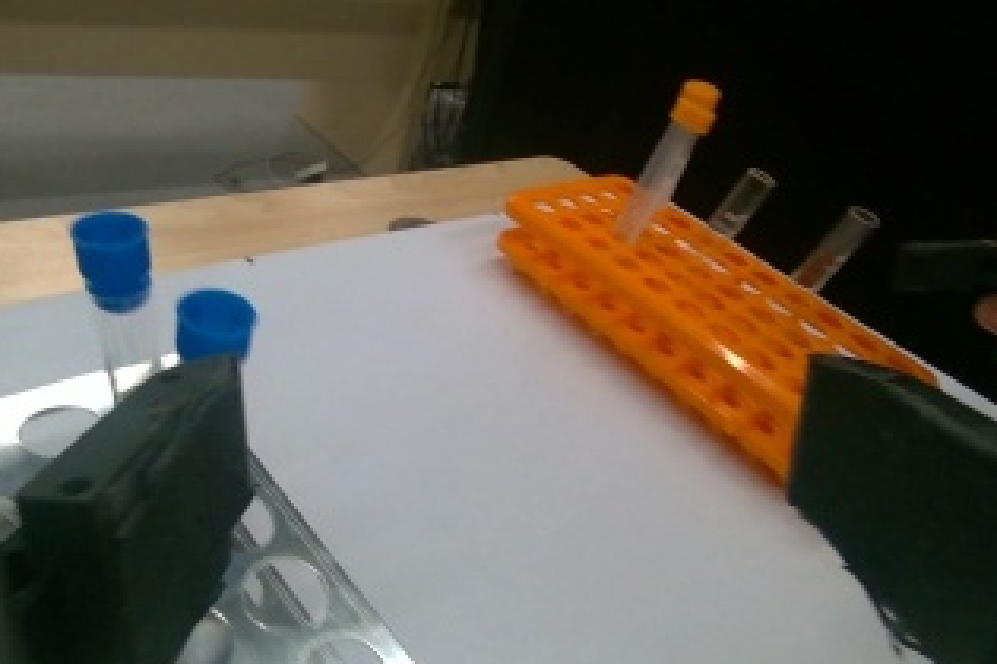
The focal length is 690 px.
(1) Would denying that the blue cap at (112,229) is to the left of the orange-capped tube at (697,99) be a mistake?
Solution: Yes
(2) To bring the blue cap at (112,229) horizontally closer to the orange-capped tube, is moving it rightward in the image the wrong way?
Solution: No
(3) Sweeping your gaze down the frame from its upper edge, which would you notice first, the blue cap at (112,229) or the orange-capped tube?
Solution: The orange-capped tube
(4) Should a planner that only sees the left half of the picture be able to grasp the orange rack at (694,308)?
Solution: No
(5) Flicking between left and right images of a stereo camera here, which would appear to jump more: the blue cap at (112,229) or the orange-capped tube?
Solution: The blue cap
